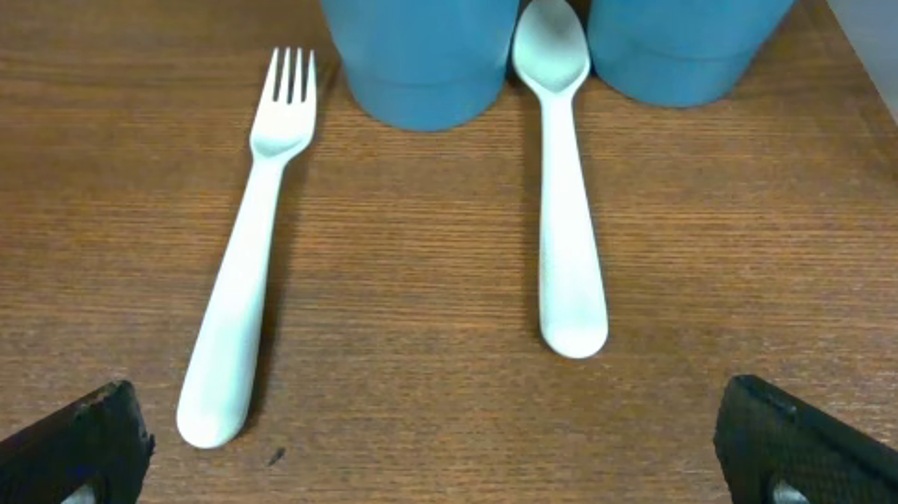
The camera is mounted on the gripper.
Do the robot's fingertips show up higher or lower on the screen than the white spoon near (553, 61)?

The robot's fingertips are lower in the image.

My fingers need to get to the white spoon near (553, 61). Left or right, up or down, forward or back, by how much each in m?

I can touch the white spoon with my fingertips by moving 0.050m to the right, 0.012m up and 0.185m forward.

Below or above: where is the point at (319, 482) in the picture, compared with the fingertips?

In the picture, the point at (319, 482) is below the fingertips.

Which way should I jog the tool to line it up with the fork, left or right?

Horizontally, the fork is offset from the gripper to the left.

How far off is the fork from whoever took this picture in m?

From the lens, the fork is about 0.190m away.

